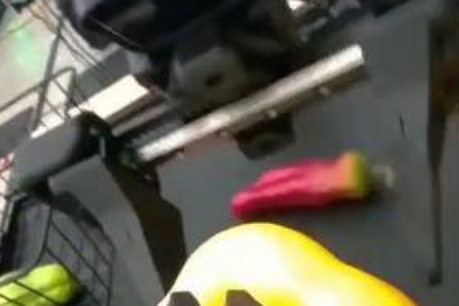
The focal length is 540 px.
### Is the breadth of the pepper at (305,185) smaller than 5 centimetres?
yes

### Give me the longest visible dimension of the pepper at (305,185). Give it in centimetres.
about 12 centimetres

